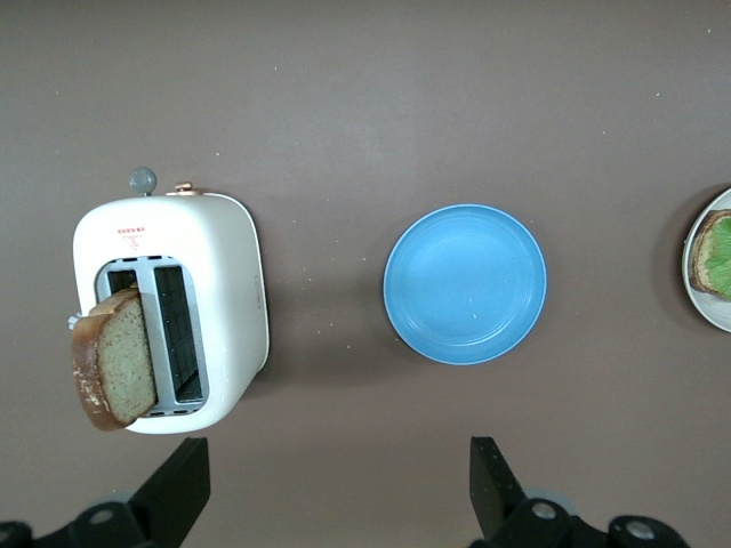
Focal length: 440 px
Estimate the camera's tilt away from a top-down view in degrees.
9

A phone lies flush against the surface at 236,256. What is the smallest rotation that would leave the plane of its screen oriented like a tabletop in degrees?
89

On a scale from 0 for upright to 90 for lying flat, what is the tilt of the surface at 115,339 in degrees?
2

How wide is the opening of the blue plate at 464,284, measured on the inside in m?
0.187

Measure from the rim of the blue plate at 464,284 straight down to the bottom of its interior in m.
0.015

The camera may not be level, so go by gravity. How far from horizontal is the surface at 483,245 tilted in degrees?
4

